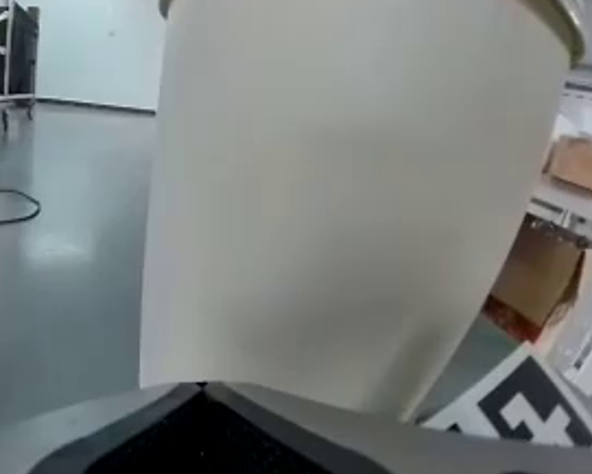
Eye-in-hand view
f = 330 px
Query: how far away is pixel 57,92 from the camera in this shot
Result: Close to 3586 millimeters.
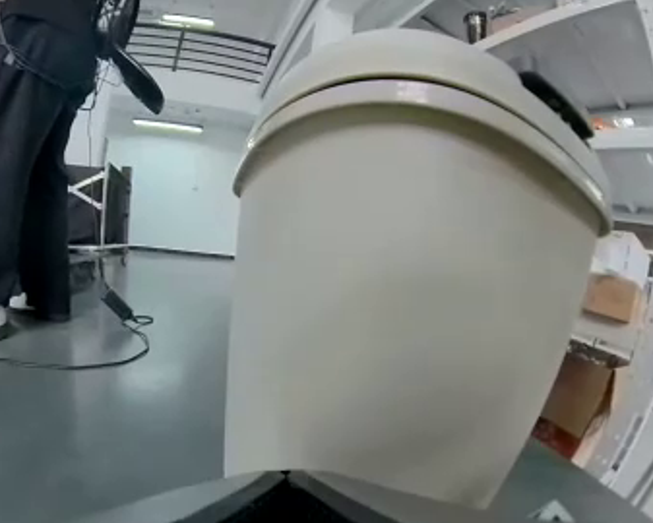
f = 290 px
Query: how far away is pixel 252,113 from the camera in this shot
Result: Close to 4190 millimeters.
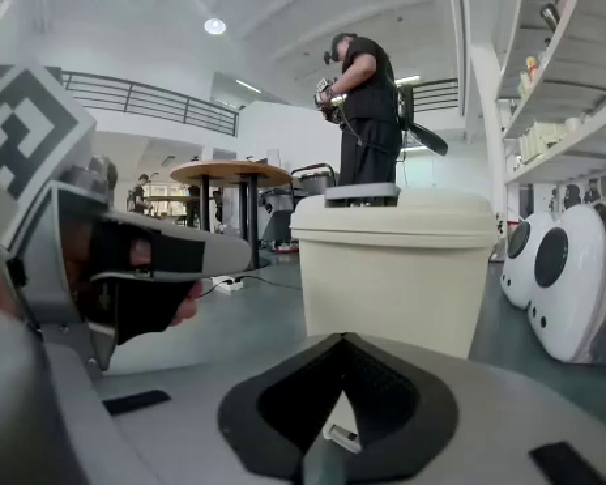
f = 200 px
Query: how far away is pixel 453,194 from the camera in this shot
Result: Close to 119 millimeters.
